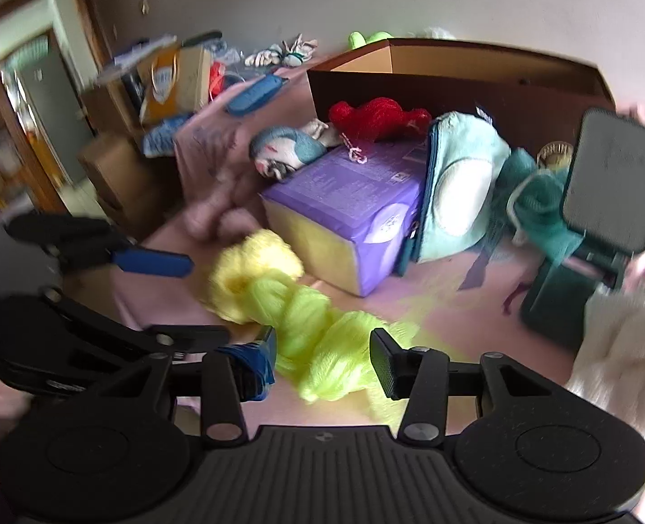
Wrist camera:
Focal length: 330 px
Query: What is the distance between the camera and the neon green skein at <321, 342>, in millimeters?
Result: 171 mm
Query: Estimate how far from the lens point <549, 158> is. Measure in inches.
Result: 8.8 in
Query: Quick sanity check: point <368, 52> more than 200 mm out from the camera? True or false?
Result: True
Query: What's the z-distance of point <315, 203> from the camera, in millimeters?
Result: 227 mm
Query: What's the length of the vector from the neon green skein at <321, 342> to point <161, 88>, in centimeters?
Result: 88.5 cm
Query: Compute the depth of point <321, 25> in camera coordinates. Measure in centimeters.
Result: 77.1 cm
